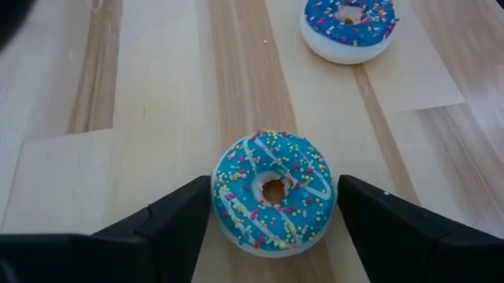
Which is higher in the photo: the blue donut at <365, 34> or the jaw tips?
The blue donut at <365, 34>
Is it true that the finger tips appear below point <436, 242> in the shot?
No
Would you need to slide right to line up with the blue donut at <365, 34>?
Yes
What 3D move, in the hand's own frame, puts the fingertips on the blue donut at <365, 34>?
Right 3.8 cm; up 6.3 cm; forward 2.3 cm
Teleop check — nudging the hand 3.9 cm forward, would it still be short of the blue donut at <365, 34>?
No
